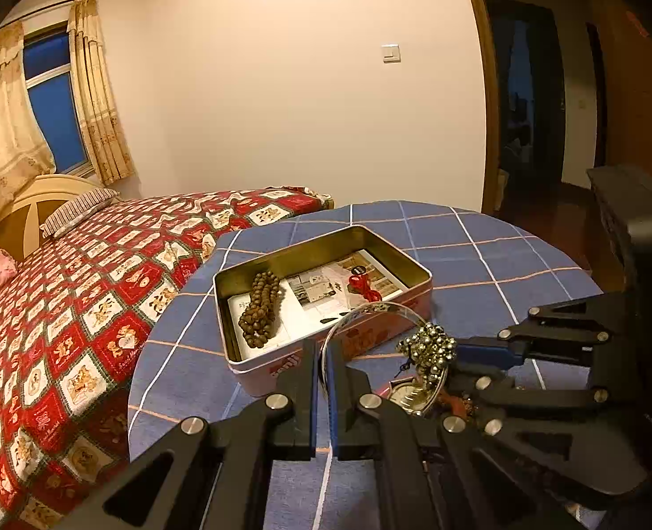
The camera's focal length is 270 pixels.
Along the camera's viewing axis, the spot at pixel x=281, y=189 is 74.3 cm out.
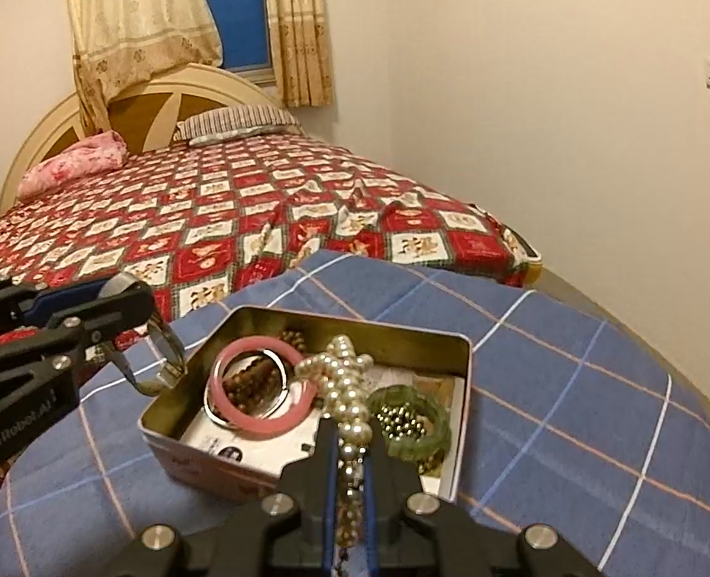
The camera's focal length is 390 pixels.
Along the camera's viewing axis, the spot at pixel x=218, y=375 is 26.0 cm out.
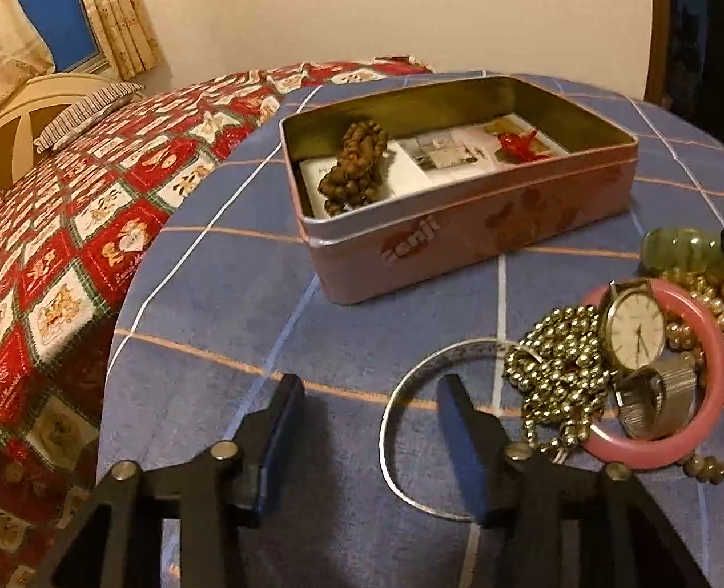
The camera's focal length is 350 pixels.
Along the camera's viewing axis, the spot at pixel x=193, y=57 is 173.2 cm out.
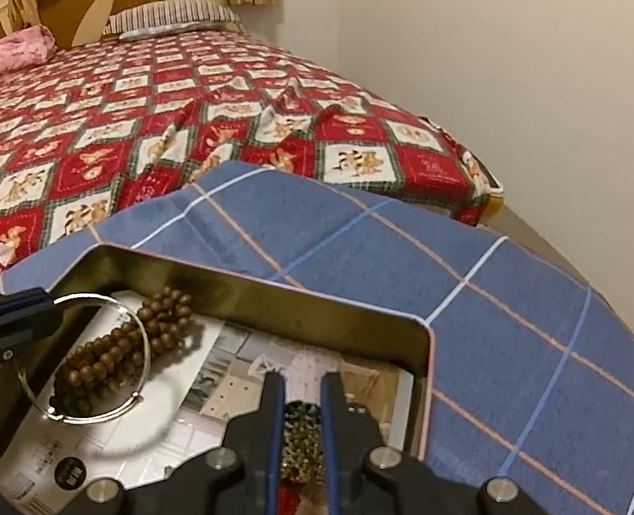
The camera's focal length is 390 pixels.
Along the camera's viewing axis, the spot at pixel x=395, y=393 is 18.7 cm out.
